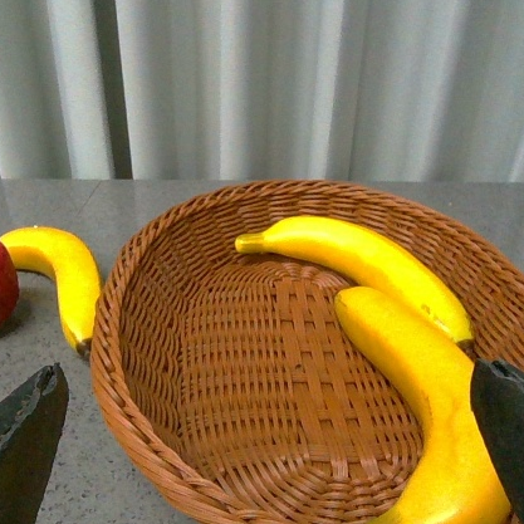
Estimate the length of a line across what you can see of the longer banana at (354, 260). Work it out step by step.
True size ≈ 15.7 cm
Endpoints: (271, 226), (461, 305)
Size in the image = sqrt((461 - 271)^2 + (305 - 226)^2) = 206 px
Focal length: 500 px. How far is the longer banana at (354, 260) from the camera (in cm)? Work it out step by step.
Depth = focal length * true size / size in the image = 500 * 15.7 / 206 = 38.1 cm
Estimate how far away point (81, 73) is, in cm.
58.4
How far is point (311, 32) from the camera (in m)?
0.581
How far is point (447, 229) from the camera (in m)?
0.367
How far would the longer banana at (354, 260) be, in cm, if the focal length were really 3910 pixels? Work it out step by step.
Depth = focal length * true size / size in the image = 3910 * 15.7 / 206 = 298.0 cm
